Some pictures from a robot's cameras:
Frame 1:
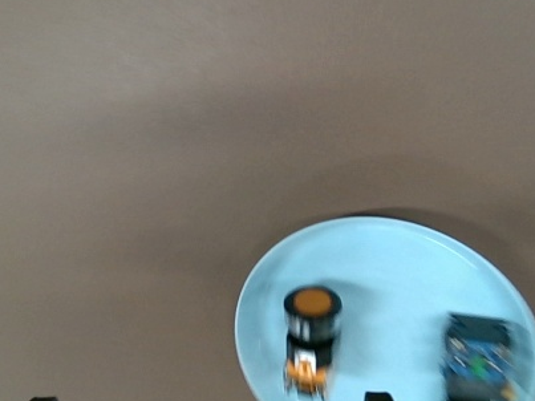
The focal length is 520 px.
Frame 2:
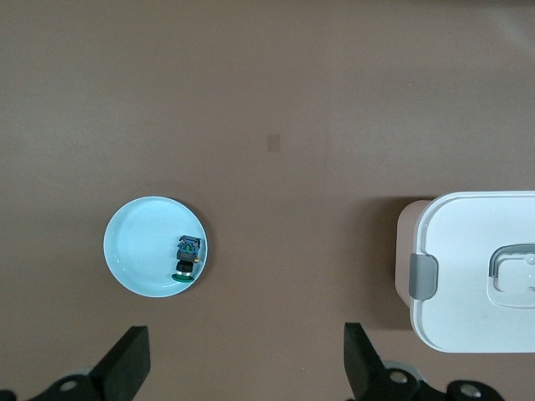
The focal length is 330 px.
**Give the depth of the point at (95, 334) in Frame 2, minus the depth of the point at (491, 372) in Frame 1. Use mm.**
336

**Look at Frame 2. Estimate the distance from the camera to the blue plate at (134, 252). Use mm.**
603

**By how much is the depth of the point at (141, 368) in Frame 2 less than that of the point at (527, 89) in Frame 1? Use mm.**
120

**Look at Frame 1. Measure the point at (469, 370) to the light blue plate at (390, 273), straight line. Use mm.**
68

